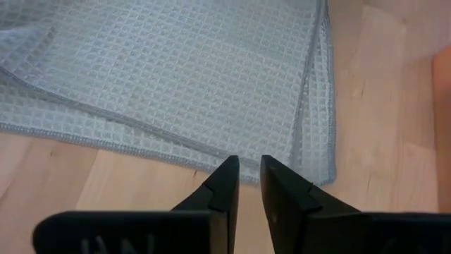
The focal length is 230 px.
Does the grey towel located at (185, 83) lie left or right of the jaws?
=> left
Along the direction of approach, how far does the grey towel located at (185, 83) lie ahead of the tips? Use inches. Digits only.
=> 3.9
